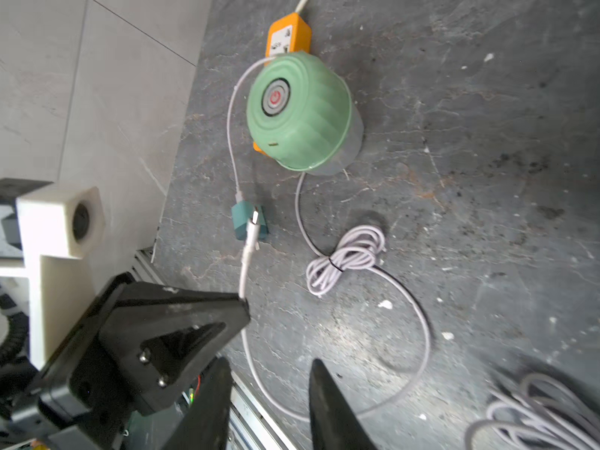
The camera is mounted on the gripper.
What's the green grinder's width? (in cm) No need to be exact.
8 cm
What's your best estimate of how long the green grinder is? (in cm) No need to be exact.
12 cm
